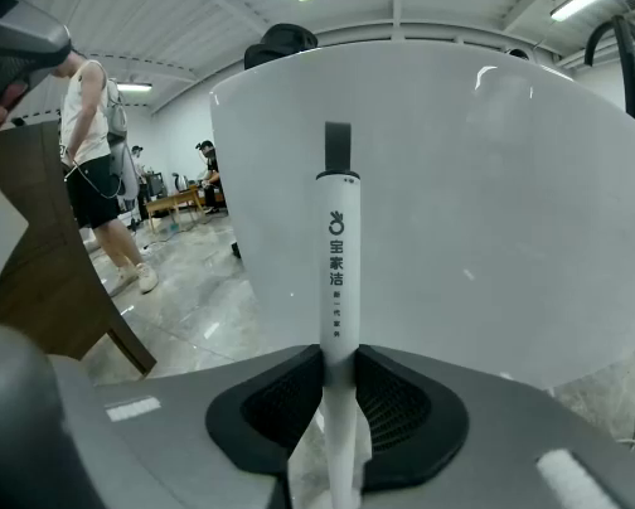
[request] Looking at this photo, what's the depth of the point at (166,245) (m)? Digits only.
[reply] 1.649
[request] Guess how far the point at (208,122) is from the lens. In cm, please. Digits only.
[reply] 300.8
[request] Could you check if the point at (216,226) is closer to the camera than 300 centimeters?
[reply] yes
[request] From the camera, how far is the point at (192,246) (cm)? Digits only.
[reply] 148.6
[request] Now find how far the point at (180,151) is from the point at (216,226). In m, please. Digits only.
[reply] 3.001
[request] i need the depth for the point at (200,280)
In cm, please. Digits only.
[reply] 93.9
